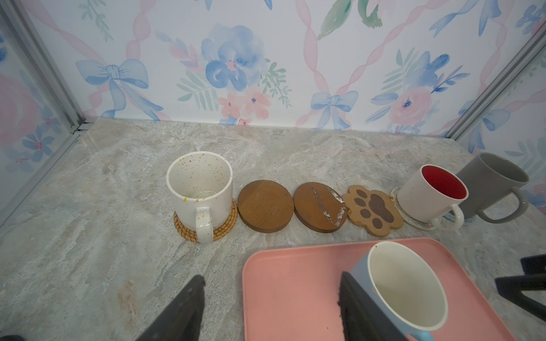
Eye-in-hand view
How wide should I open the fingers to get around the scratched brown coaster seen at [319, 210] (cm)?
10.7 cm
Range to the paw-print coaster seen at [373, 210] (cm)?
39.8 cm
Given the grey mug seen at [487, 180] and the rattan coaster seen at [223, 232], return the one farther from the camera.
the grey mug
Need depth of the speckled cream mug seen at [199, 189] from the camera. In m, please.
0.344 m
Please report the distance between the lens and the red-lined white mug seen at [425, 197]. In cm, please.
36.4 cm
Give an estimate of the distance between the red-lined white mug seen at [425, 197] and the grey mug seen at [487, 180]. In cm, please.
12.7 cm
